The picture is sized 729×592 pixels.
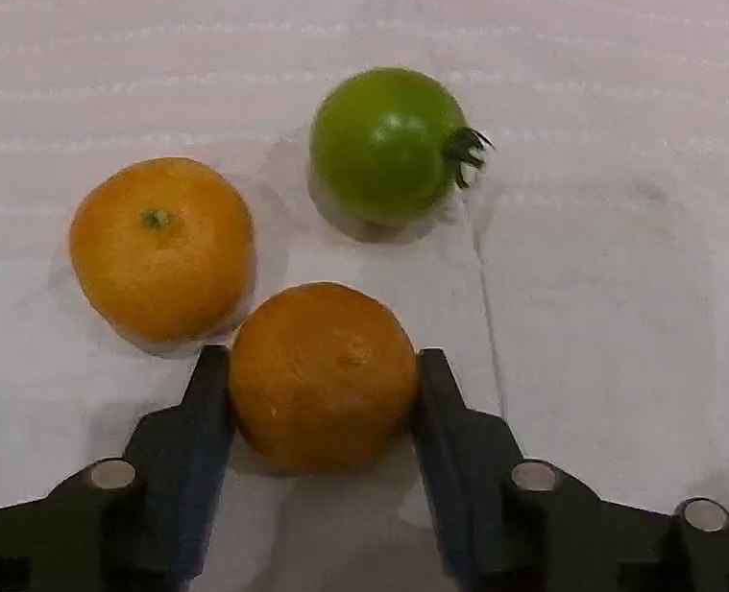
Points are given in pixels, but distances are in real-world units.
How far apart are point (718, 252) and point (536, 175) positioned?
6.3 centimetres

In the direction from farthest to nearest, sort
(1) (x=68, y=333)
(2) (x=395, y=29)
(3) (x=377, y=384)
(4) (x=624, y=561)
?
(2) (x=395, y=29) > (1) (x=68, y=333) > (3) (x=377, y=384) > (4) (x=624, y=561)

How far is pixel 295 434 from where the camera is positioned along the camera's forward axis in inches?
4.13

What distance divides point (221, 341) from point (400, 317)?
4.2 centimetres

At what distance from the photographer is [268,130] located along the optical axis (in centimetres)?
15.2

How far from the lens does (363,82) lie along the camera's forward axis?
123 mm

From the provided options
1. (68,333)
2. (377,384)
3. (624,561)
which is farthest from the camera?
(68,333)

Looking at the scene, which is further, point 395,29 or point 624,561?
point 395,29

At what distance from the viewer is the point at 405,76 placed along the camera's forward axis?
124mm

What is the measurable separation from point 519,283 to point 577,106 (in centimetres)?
6.3

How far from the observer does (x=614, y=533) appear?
0.076m

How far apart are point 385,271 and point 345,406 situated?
0.047 m

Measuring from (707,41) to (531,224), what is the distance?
0.120 m

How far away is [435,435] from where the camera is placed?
0.321 feet

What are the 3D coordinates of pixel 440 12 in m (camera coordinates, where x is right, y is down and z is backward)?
(0.026, -0.089, -0.172)

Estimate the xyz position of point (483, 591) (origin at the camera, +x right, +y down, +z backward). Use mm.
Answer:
(16, 41, -72)

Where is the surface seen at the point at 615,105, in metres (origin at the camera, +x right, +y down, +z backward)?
(0.080, -0.057, -0.167)

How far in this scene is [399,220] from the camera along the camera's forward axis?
0.439 feet

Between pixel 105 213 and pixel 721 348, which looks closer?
pixel 105 213

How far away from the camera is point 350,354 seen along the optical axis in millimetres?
106

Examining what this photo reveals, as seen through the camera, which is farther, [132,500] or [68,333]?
[68,333]

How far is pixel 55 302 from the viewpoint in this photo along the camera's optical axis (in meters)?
0.131

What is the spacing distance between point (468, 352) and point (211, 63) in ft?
0.352
